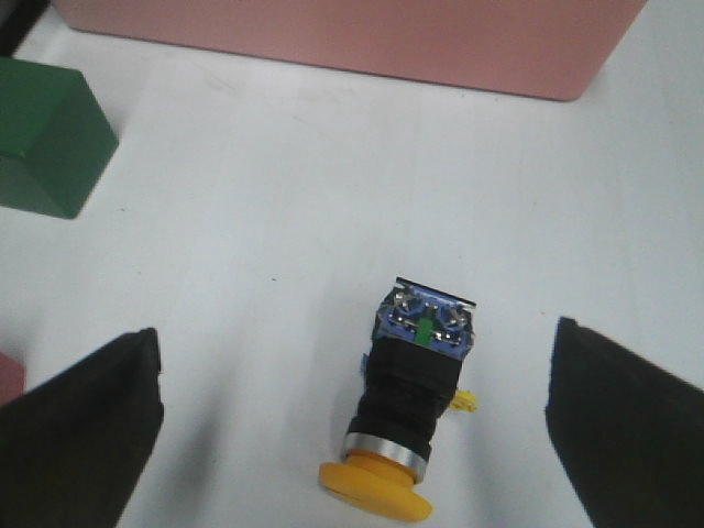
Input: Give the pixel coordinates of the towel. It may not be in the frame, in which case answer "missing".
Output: missing
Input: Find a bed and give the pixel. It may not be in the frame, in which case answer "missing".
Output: missing
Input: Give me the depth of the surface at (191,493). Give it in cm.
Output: Close to 19.6 centimetres.
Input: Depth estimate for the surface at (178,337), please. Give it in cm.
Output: 22.4 centimetres, roughly.
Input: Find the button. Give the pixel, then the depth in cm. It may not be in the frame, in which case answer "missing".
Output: (408,413), 18.4 centimetres
